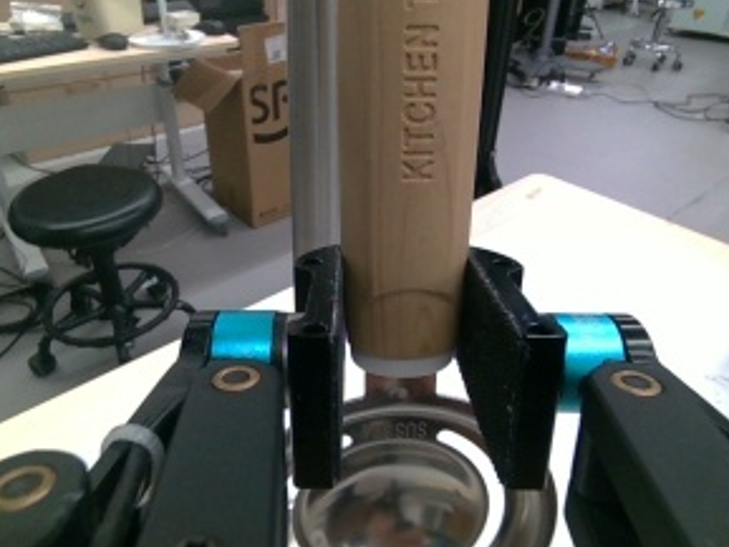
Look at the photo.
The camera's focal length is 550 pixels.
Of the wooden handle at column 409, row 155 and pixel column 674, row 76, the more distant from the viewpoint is pixel column 674, row 76.
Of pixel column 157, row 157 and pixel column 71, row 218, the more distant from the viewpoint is pixel column 157, row 157.
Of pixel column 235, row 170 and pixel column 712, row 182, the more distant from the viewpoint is pixel column 712, row 182.
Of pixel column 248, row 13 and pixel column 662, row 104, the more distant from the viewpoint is pixel column 662, row 104.
